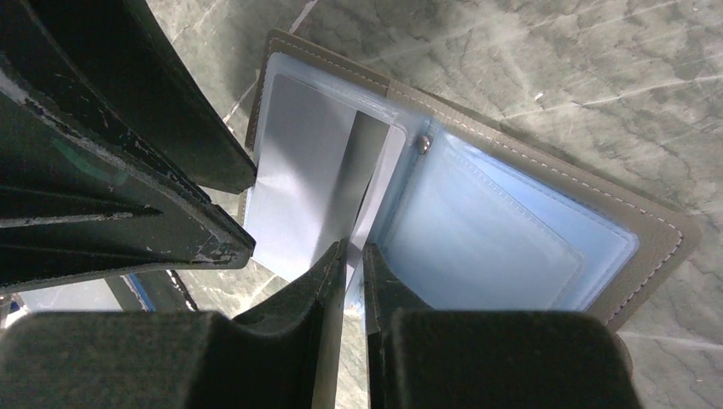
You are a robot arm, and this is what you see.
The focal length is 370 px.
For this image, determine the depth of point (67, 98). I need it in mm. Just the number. 73
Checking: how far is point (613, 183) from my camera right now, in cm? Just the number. 11
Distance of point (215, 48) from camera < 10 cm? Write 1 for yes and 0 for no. 0
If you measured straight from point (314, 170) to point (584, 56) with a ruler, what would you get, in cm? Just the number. 10
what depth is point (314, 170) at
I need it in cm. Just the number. 14
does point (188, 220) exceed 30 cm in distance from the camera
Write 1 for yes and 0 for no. 0
